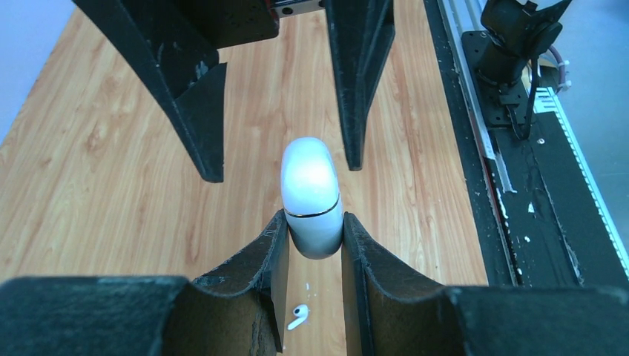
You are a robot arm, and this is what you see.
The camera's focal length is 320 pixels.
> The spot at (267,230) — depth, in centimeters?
about 12.2 centimeters
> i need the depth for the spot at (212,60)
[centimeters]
about 17.4 centimeters
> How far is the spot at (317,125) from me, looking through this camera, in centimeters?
about 48.7 centimeters
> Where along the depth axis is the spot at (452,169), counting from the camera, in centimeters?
about 44.2 centimeters
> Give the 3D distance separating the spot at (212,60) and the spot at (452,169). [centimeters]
about 36.3 centimeters
